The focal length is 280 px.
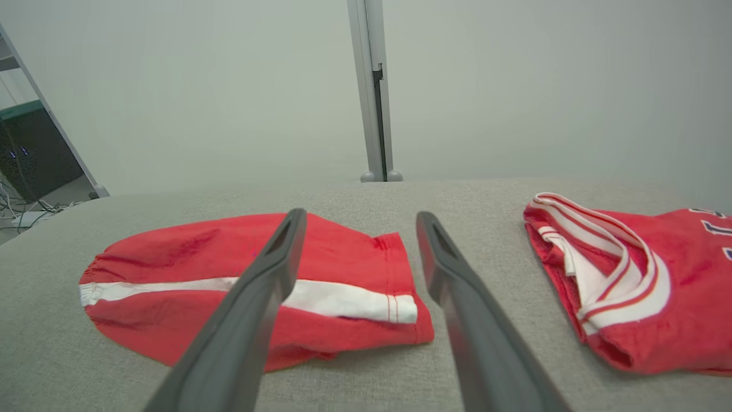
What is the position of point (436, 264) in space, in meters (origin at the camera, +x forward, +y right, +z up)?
(0.082, 0.021, -0.018)

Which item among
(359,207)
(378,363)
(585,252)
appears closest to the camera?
(378,363)

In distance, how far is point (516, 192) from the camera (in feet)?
1.215

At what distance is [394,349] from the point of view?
20.1cm

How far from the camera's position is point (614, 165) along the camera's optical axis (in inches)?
24.23

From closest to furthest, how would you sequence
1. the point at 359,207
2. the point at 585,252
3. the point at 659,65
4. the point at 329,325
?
the point at 329,325 < the point at 585,252 < the point at 359,207 < the point at 659,65

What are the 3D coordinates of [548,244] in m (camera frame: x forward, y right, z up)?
(0.254, 0.168, -0.039)

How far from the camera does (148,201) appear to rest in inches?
19.53

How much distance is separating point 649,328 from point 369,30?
622 millimetres

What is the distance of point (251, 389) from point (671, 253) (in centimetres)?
31.3

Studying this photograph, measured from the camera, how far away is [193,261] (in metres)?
0.228

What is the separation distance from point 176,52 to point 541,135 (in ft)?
2.877

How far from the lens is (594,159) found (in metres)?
0.618

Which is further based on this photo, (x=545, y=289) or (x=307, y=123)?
(x=307, y=123)

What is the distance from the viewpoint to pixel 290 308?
7.02 inches

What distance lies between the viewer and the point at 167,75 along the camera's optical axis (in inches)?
27.42

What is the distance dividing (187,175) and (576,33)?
103.2cm

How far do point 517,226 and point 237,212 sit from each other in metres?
0.364

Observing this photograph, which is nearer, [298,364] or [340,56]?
[298,364]

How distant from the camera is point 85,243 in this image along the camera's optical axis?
38.4 centimetres

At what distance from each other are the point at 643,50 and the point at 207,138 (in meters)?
1.006

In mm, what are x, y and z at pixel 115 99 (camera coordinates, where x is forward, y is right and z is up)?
(761, -698, 290)

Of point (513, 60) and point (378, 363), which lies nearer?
point (378, 363)
